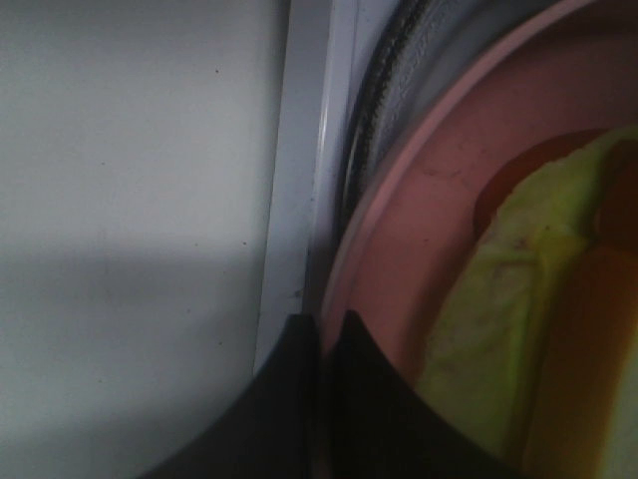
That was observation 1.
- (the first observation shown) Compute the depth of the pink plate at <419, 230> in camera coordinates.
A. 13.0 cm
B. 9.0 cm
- A
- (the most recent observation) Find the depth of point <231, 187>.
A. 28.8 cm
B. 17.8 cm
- B
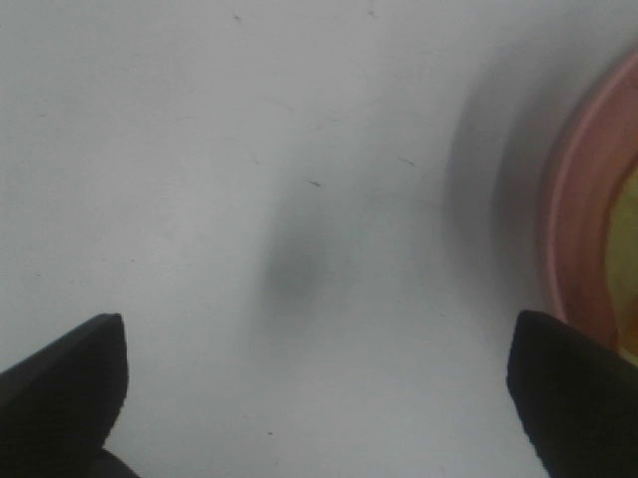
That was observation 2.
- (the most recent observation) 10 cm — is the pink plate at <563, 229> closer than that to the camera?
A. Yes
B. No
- B
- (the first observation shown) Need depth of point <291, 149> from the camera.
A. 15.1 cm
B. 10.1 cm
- A
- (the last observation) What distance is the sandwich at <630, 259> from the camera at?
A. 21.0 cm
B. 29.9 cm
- A
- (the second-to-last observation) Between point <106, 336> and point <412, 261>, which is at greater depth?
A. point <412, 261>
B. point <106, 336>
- B
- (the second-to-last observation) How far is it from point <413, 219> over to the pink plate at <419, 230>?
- 0.3 cm
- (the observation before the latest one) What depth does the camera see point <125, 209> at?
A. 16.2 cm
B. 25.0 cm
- A
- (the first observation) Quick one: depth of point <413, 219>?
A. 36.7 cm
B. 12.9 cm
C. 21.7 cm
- B
